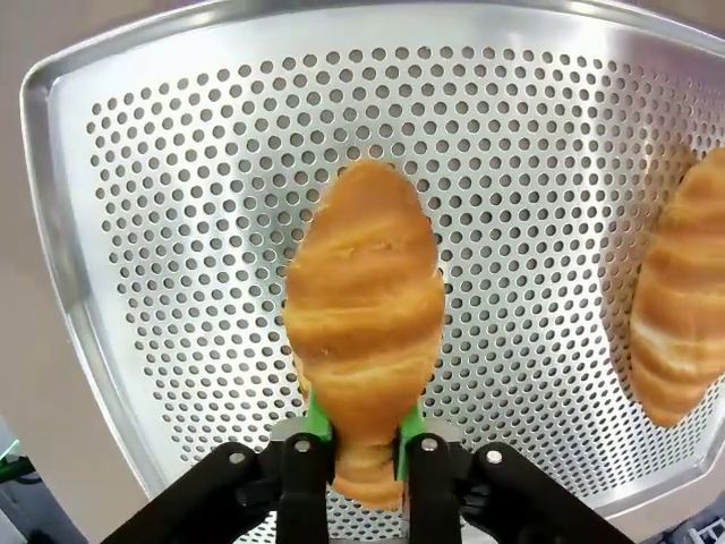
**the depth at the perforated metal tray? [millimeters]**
I'd estimate 139 mm.

